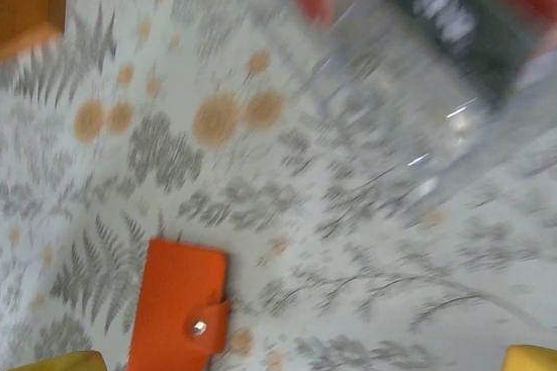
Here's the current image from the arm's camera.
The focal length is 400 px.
Query: Where's the black credit card at [486, 31] relative to the claw, left or right?
Result: Right
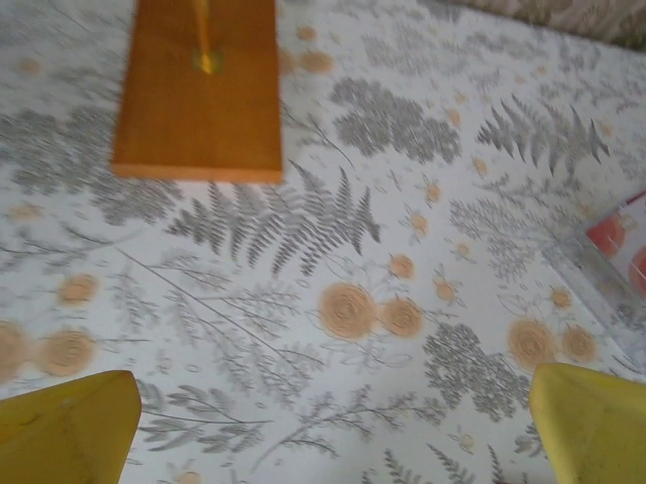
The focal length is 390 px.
Query: Where's the orange-brown wooden block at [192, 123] relative to the claw, left or right?
Result: Left
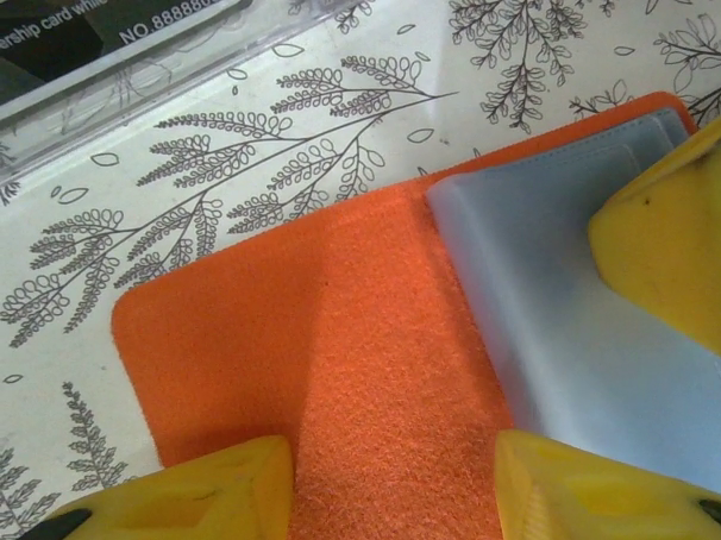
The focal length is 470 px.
Query: Where's the black VIP credit card relative to the claw, left or right?
Result: Left
